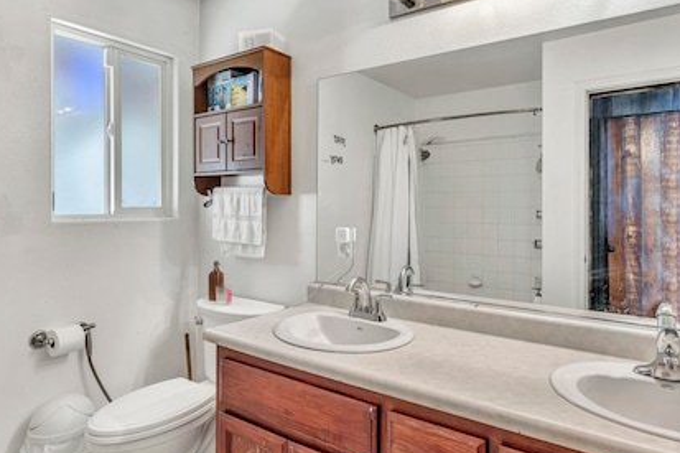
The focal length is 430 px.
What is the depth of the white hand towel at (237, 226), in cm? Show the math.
Endpoints: (238, 185), (238, 257)
Physical span ≈ 37.4 cm
Apparent span = 257 - 185 = 72 px
Depth = focal length × physical span / apparent span = 430 × 37.4 / 72 = 223.4 cm
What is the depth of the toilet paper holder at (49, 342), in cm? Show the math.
Endpoints: (29, 338), (92, 333)
Physical span ≈ 28.4 cm
Apparent span = √((92 - 29)² + (338 - 333)²) = 63 px
Depth = focal length × physical span / apparent span = 430 × 28.4 / 63 = 193.8 cm
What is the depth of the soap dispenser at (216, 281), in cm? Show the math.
Endpoints: (215, 260), (215, 301)
Physical span ≈ 22.8 cm
Apparent span = 301 - 260 = 41 px
Depth = focal length × physical span / apparent span = 430 × 22.8 / 41 = 239.1 cm
